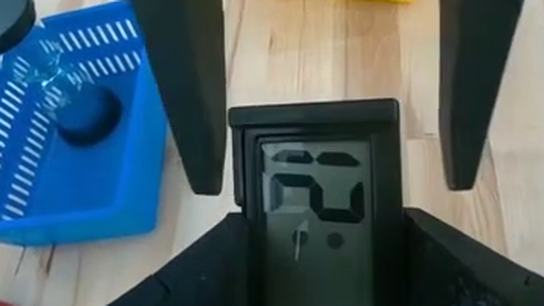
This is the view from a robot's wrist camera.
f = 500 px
How far is it from the small black digital clock at (317, 195) over to pixel (205, 211)?
approx 19.5 centimeters
the camera and the small black digital clock at (317, 195) more than 20 centimeters apart? Answer yes or no.
No
Checking: how far is pixel (474, 159) from pixel (185, 42)?
That's roughly 6.3 centimeters.
